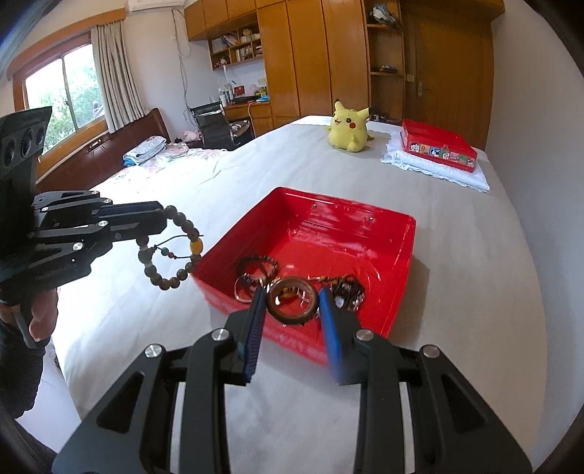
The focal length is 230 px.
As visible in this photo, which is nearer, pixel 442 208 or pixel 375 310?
pixel 375 310

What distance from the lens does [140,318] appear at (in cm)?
28.6

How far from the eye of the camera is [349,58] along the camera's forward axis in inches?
57.78

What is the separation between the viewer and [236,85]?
106.04 inches

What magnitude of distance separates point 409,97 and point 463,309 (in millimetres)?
2475

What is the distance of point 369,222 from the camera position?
347mm

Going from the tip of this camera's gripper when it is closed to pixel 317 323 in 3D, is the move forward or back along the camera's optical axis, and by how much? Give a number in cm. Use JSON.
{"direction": "forward", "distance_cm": 14.1}

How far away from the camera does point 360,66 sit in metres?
1.476

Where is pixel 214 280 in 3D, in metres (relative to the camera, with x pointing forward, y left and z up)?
(0.315, 0.118, -0.061)

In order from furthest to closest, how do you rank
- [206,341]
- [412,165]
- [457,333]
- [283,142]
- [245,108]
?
[245,108] → [283,142] → [412,165] → [457,333] → [206,341]

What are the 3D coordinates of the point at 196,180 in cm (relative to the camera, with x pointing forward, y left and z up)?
(62.6, 29.7, 18.0)

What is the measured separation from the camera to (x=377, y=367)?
2.37 inches

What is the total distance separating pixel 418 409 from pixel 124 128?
2.842 metres

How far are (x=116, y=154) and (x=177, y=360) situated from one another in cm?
269.5

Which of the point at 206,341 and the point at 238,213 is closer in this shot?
the point at 206,341

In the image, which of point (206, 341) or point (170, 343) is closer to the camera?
point (206, 341)

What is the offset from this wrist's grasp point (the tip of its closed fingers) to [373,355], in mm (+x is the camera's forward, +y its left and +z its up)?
(-63, -27, -4)

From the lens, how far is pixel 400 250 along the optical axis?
33.7cm

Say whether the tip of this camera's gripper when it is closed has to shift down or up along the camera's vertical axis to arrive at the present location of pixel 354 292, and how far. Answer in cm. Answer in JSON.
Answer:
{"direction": "down", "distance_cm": 3.4}

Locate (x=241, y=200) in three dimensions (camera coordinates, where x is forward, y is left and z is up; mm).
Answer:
(501, 118, 89)

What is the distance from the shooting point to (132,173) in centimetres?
166.9

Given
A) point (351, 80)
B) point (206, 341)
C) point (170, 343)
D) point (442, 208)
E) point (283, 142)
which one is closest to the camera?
point (206, 341)

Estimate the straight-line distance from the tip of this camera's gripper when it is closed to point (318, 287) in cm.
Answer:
18.7

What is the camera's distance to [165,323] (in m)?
0.280

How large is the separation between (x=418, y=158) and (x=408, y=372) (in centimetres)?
63.5

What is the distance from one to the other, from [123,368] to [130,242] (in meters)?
0.322

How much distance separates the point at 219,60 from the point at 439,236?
3591 millimetres
